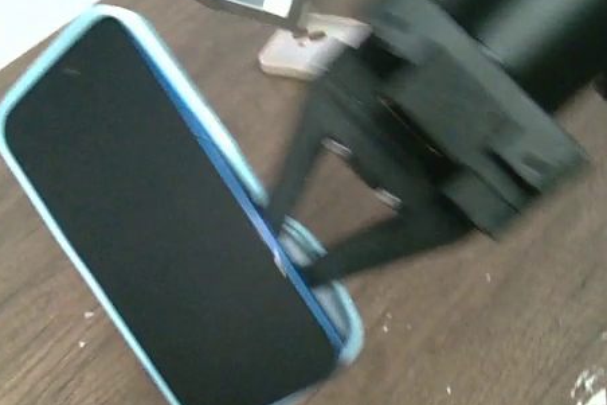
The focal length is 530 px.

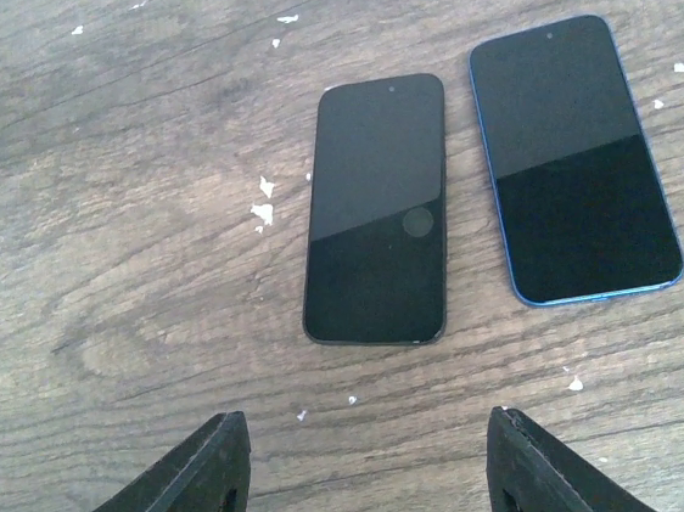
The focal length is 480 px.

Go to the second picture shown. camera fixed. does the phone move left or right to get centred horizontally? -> left
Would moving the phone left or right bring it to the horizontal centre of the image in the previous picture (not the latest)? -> right
